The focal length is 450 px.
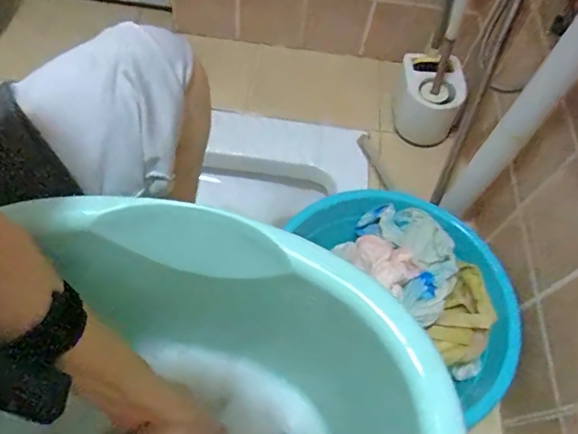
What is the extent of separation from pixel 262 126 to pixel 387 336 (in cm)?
72.8

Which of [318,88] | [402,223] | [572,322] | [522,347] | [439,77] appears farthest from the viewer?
[318,88]

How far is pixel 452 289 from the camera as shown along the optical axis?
63.4 centimetres

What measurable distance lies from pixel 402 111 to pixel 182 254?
2.327ft

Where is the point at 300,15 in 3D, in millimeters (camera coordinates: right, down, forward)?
(27, -455, 1021)

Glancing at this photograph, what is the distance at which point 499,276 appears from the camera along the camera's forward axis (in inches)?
26.16

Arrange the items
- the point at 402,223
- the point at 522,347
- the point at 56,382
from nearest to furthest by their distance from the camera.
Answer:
the point at 56,382
the point at 522,347
the point at 402,223

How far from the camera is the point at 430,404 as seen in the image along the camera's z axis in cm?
32.2

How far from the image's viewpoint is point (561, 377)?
58.4cm

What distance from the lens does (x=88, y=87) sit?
1.359ft

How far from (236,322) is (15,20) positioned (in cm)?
110.7

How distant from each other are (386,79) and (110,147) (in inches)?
27.53

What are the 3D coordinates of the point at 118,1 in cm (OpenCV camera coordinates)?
(-42.3, -53.2, 112.1)

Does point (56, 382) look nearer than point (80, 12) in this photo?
Yes

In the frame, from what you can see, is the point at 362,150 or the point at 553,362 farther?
the point at 362,150

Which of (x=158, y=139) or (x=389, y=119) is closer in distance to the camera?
(x=158, y=139)

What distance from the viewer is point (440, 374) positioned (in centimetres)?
32.5

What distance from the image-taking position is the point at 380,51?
102.1 centimetres

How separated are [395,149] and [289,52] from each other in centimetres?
33.8

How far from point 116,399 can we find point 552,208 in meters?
0.625

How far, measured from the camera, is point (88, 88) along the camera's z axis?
0.414m

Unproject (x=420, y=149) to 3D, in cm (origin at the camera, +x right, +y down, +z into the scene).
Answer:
(28.4, -14.5, 97.9)

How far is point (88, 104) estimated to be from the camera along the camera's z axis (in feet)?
1.366
